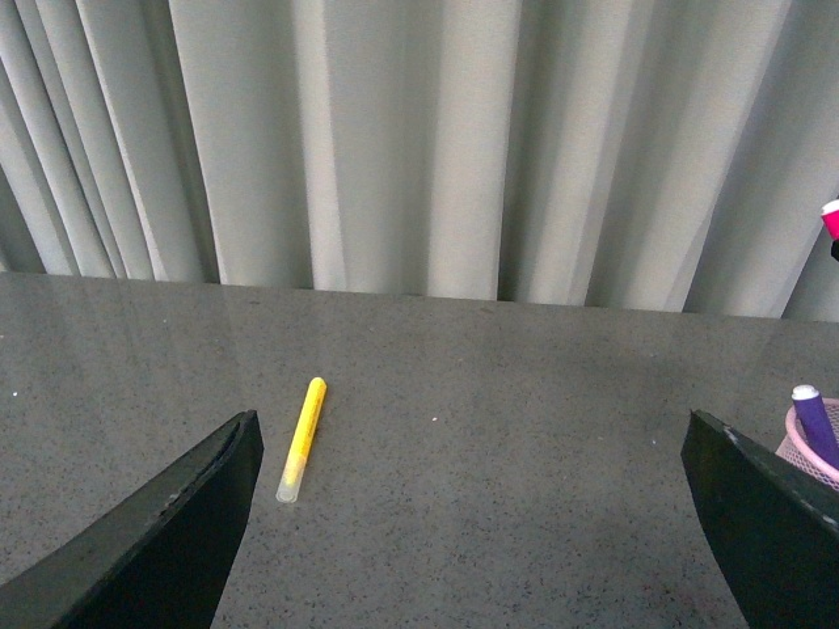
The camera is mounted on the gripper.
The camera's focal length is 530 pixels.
Identify whether the purple pen at (808, 402) is left or right of the gripper in the image. right
How far vertically does the yellow marker at (302, 444) sit from the gripper's forward line, in the gripper's own frame, in millimetres? Just the number. Use signs: + is down. 230
What is the depth gap between the gripper fingertips and the yellow marker at (302, 444), along the approach direction only, in millimetres? Just the number. 241
Before grasping the yellow marker at (302, 444), does the gripper need to go left? Yes.
How much more forward travel do the fingers need to be level with the purple pen at (808, 402), in millimetres? Just the number. 189
